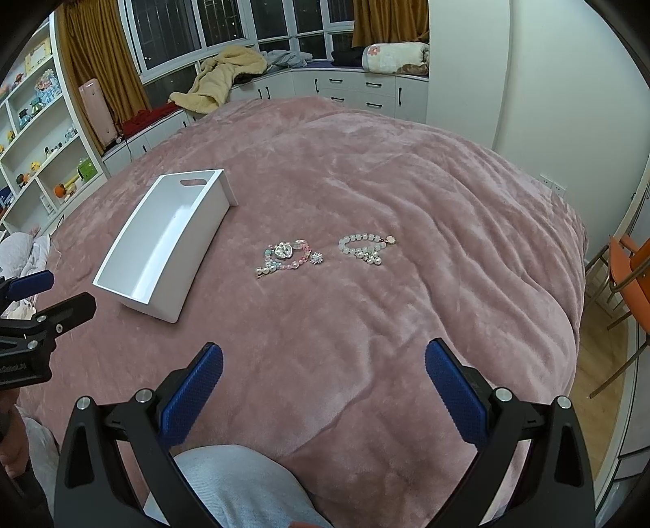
Question: In this image, is the point at (x=229, y=239) over 90 cm away from the camera?
A. No
B. Yes
Answer: A. No

Question: How far apart are the point at (x=221, y=253) and the point at (x=124, y=303) in real space, point to point?
A. 22.4 cm
B. 46.5 cm
Answer: A. 22.4 cm

Question: Now determine: the point at (x=124, y=303) or the point at (x=380, y=346), which is farther from the camera?
A. the point at (x=380, y=346)
B. the point at (x=124, y=303)
Answer: B. the point at (x=124, y=303)

Question: Say the depth of the point at (x=416, y=248).
A. 18.4 cm
B. 38.2 cm
C. 79.5 cm
D. 165.5 cm
Answer: B. 38.2 cm

Question: Check which of the point at (x=417, y=332) and the point at (x=391, y=265) is farther from the camera.
A. the point at (x=417, y=332)
B. the point at (x=391, y=265)
Answer: B. the point at (x=391, y=265)

Question: i need the depth for the point at (x=221, y=253)
A. 90.9 cm
B. 62.4 cm
C. 42.9 cm
Answer: C. 42.9 cm

